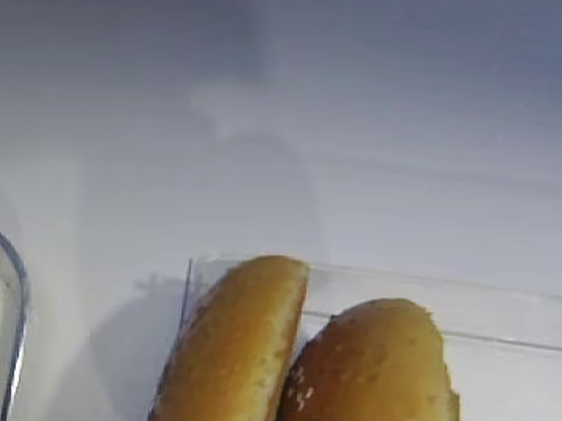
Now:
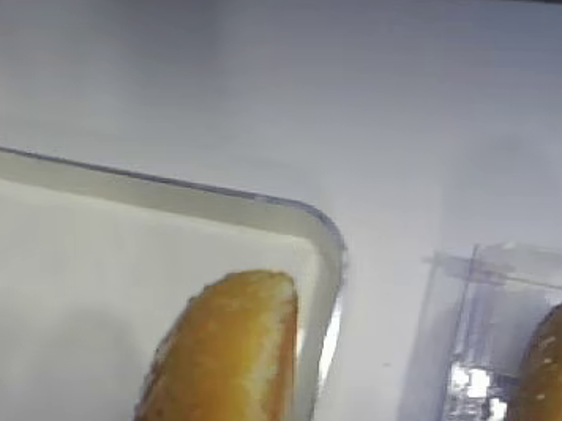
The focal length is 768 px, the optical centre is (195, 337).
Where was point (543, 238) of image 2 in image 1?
[277, 254]
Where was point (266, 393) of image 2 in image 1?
moved
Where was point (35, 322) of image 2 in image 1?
out of view
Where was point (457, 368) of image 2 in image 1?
out of view
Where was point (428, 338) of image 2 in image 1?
[147, 389]
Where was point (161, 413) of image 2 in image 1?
moved
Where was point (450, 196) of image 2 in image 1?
[164, 204]
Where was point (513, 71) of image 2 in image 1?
[229, 50]
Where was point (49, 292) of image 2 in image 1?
out of view
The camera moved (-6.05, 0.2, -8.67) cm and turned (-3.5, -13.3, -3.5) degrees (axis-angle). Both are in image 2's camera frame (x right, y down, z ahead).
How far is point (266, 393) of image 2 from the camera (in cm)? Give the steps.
Same point in image 1: it moved, so can't triangulate
Depth ≈ 11.7 cm
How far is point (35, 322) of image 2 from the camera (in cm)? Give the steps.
Same point in image 1: out of view, so can't triangulate
Depth ≈ 39.6 cm
